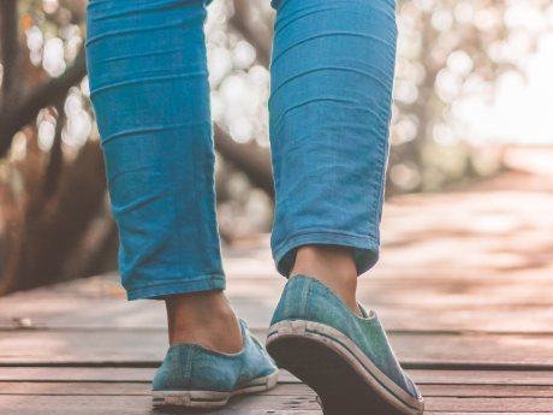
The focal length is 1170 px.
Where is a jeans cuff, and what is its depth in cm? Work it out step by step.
Position in the image: (327, 238)
Edge pixels: (273, 252), (379, 248)
Size in the image = sqrt((379 - 273)**2 + (252 - 248)**2) = 106 px
Physical size ~ 13.0 cm
Distance from the camera = focal length * physical size / size in the image = 1170 * 13.0 / 106 = 143.5 cm
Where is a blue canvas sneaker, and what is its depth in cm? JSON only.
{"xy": [340, 355], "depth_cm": 136.7}
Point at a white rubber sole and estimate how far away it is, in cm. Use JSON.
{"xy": [343, 379], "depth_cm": 138.8}
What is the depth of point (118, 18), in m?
1.56
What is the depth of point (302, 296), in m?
1.38
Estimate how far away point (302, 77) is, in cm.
148.0
